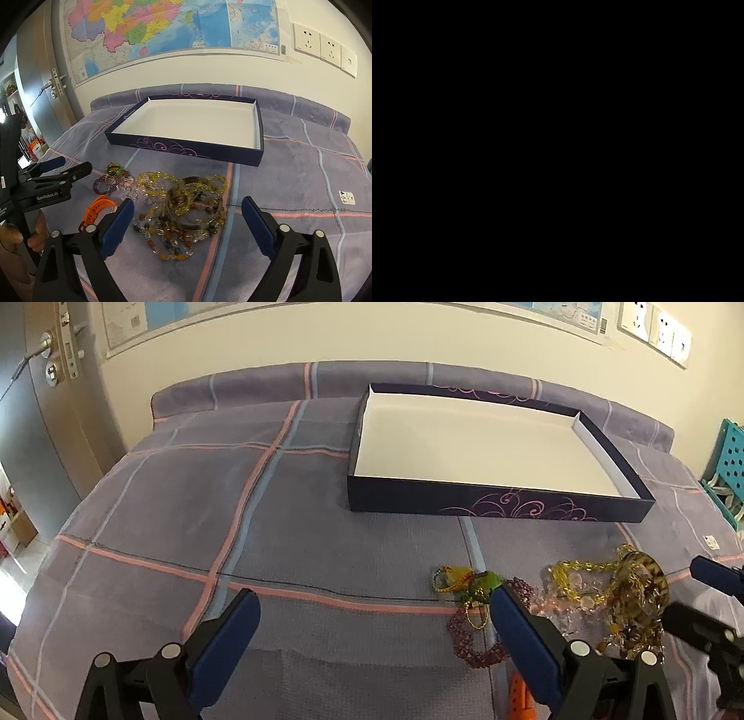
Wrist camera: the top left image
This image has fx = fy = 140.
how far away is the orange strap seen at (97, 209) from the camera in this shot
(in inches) 6.4 inches.
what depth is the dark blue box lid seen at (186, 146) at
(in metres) 0.208 metres.
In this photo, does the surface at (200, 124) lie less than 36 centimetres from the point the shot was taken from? Yes.
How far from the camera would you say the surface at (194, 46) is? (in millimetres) 304 millimetres.
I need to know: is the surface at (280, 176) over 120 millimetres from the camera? Yes.
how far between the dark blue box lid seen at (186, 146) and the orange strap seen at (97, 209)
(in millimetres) 158 millimetres.
